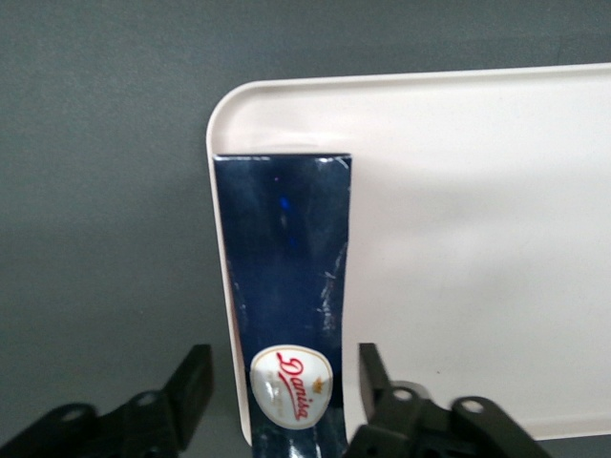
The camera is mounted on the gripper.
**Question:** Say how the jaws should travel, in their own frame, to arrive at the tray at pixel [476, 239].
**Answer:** 114 mm right, 38 mm up and 65 mm forward

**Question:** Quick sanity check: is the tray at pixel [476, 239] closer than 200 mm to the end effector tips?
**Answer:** Yes

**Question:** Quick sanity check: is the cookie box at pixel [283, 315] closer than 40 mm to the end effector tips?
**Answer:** Yes

